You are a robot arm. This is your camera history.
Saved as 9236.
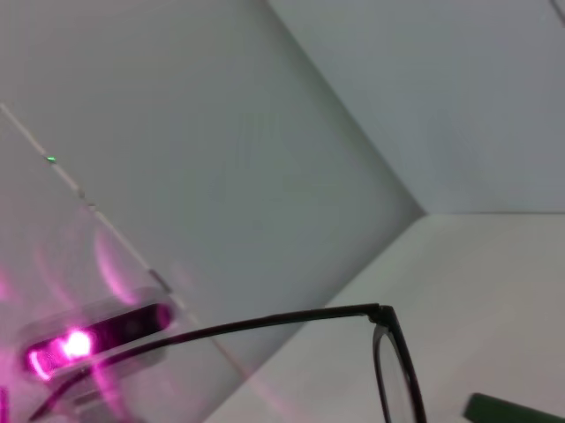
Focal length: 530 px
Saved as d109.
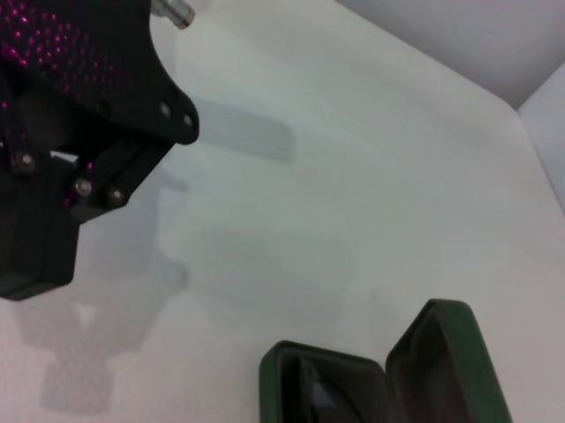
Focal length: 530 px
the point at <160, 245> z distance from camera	27.9 centimeters.
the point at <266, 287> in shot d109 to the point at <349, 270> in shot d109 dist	6.9 centimeters.
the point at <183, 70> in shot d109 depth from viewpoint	38.1 centimeters.
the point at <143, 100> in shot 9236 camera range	66.6 centimeters.
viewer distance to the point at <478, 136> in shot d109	60.0 centimeters.
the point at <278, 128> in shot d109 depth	40.1 centimeters.
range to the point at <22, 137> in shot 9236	63.4 centimeters.
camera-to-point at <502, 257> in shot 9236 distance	59.2 centimeters.
